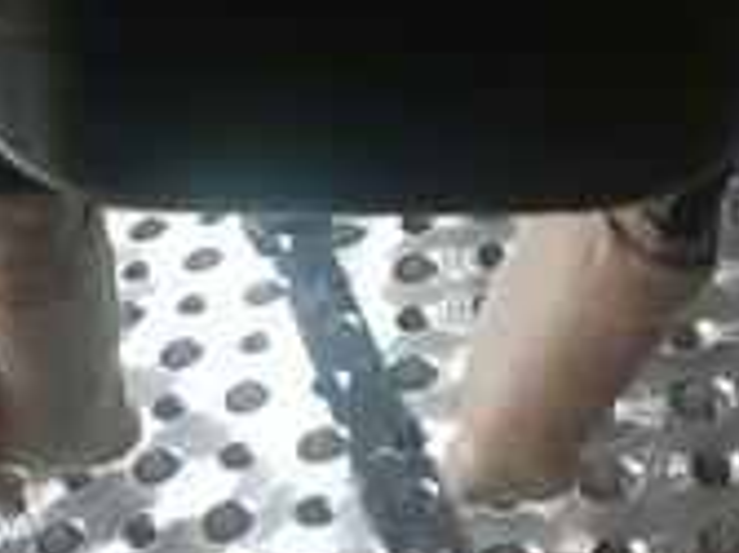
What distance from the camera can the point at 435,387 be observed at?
216mm

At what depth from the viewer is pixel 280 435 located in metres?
0.215

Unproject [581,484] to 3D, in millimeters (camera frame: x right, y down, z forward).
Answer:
(30, 29, 193)

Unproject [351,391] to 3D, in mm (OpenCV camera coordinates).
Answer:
(-3, 19, 220)

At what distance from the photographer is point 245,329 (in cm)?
23.9

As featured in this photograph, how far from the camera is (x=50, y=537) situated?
20.9 cm

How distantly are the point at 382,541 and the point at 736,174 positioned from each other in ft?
0.311

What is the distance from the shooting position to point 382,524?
19.5 centimetres

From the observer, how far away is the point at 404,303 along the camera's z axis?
0.235 meters

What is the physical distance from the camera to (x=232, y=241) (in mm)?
264

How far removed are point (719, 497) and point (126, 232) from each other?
0.451 feet

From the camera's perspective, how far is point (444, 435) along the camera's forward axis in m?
0.206

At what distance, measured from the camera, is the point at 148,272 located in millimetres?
261

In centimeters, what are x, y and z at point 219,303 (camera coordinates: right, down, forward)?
(-2.8, 0.5, 24.8)
